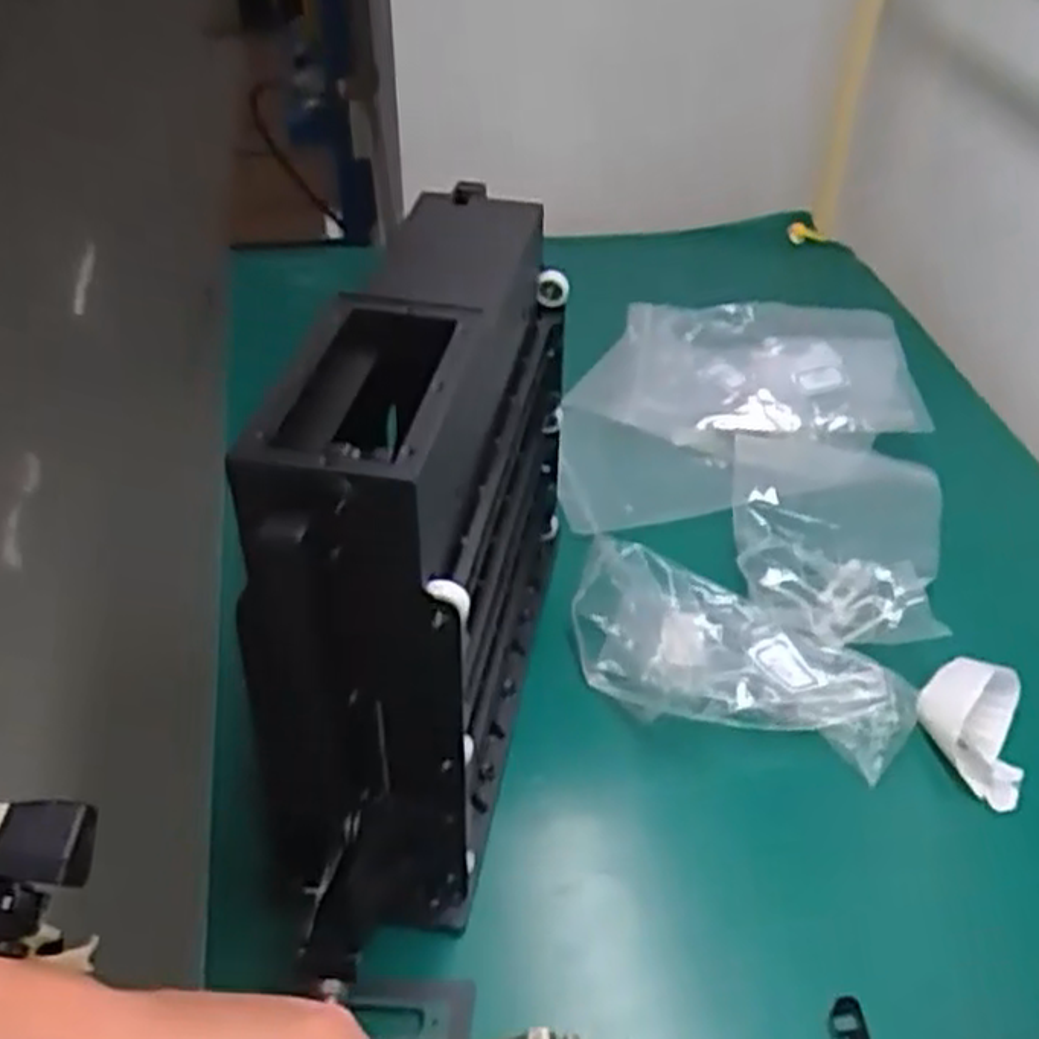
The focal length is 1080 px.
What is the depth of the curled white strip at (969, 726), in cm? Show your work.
Edge pixels: (987, 661), (992, 811)
Actual span ≈ 9.7 cm
Span in pixels = √((992 - 987)² + (811 - 661)²) = 150 px
Distance = focal length × actual span / span in pixels = 1080 × 9.7 / 150 = 69.8 cm
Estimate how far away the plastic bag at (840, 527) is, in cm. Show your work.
Edge pixels: (733, 538), (939, 538)
Actual span ≈ 15.8 cm
Span in pixels = 939 - 733 = 206 px
Distance = focal length × actual span / span in pixels = 1080 × 15.8 / 206 = 82.8 cm
